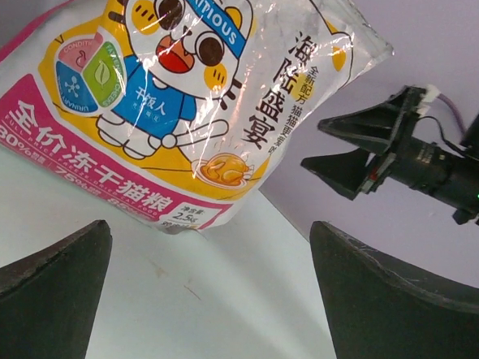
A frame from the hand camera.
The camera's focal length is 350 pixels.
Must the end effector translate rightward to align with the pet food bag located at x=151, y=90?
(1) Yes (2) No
2
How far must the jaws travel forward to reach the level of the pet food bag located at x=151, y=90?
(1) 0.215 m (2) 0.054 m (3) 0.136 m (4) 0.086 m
3
